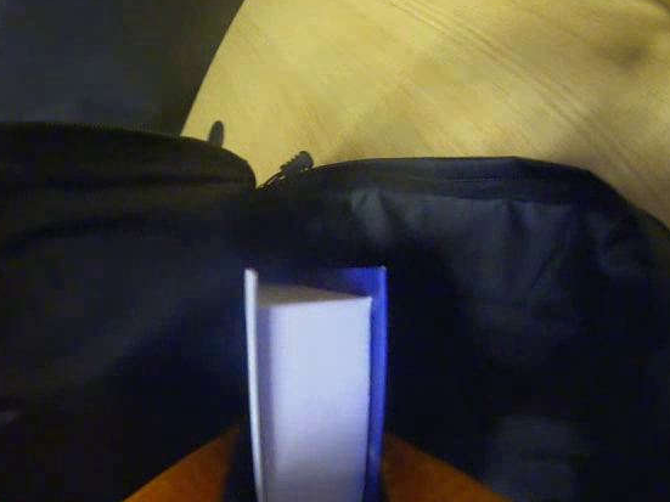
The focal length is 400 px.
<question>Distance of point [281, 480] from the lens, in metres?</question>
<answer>0.085 metres</answer>
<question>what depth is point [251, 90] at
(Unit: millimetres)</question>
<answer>390 millimetres</answer>
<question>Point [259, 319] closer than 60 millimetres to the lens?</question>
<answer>no</answer>
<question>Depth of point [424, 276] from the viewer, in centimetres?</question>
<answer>19.7 centimetres</answer>
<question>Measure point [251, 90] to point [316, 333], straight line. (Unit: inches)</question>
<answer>15.1 inches</answer>
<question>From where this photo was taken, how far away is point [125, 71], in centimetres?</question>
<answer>41.9 centimetres</answer>
